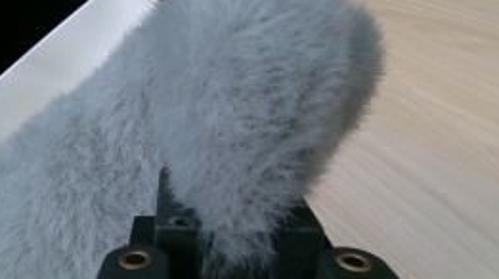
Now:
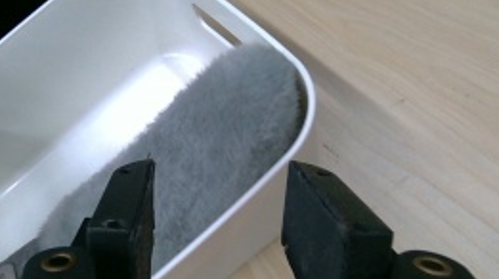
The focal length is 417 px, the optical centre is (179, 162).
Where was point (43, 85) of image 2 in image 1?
[59, 80]
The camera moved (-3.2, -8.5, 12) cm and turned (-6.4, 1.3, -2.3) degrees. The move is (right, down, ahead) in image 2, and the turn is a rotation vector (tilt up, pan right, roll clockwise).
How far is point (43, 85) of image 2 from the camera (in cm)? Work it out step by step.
Match in image 1: (59, 80)
Lens distortion: small
Without the rotation = (59, 80) rotated by (6.4, -1.3, 2.3) degrees = (49, 24)
Shift in y = 24 - 85 = -61 px
Pixels from centre = 24 - 162 = -138 px
Depth = (focal length × move down - pixels from centre × move ahead) / shift = (417 × (-8.5) - (-138) × 12) / (-61) = (-3544.5 - (-1656)) / (-61) = -1888.5 / (-61) = 31.0 cm
